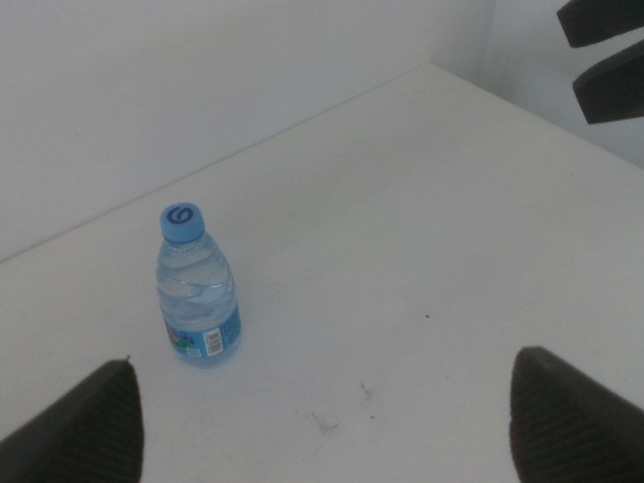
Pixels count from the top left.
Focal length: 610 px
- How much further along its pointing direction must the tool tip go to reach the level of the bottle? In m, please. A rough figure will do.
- 0.33 m.
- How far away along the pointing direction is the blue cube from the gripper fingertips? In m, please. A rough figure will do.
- I don't see the blue cube anywhere in the frame.
